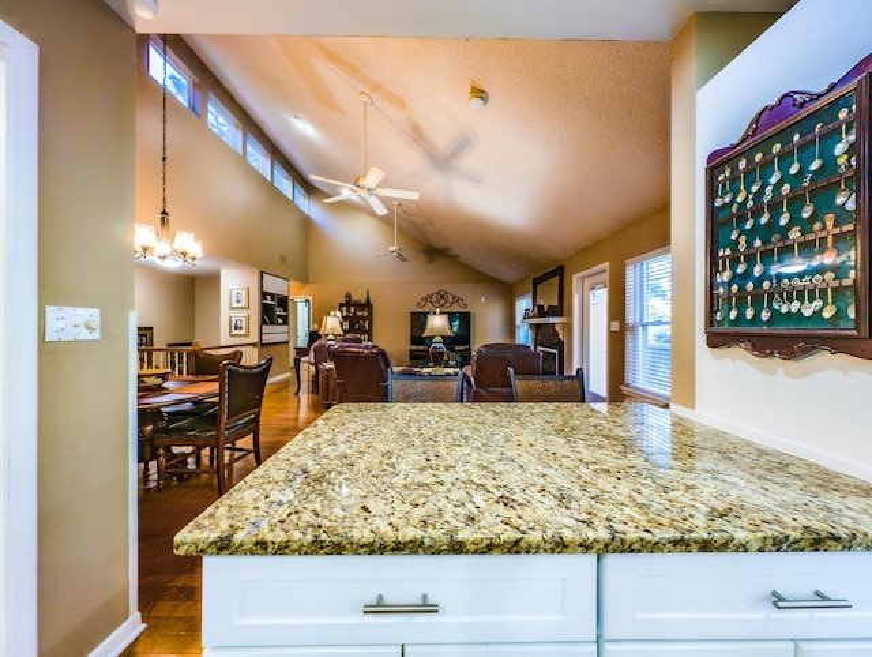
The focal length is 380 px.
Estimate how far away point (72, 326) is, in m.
1.201
